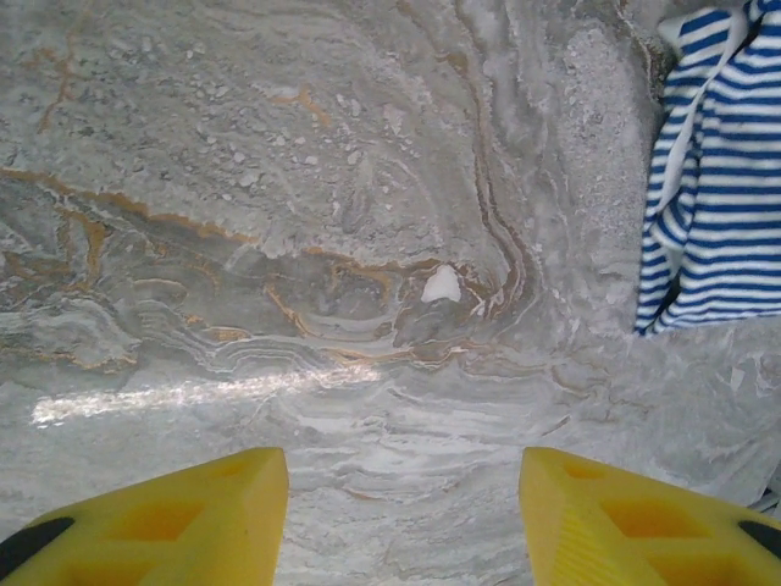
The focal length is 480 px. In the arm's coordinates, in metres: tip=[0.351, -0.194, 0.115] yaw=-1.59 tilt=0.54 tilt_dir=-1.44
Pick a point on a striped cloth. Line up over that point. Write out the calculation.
Striped cloth: at (712, 226)
Spot straight below the gripper: (261, 304)
Error right in the image ≈ 0.243 m
Error up in the image ≈ 0.005 m
Image right, in the arm's axes = (cos(yaw), sin(yaw)) = (cos(-1.59), sin(-1.59)) = (-0.019, -1.000)
Image up, in the arm's axes = (-sin(yaw), cos(yaw)) = (1.000, -0.019)
Move = error right · image right + error up · image up = 0.243 · (-0.019, -1.000) + 0.005 · (1.000, -0.019) = (0.000, -0.243) m
Target = tip + move = (0.351, -0.194) + (0.000, -0.243) = (0.351, -0.437) m
Length of the move = √(0.000² + (-0.243)²) = 0.243 m
Lined up before the move (within 0.02 m)? 0.243 ≥ 0.02, so no
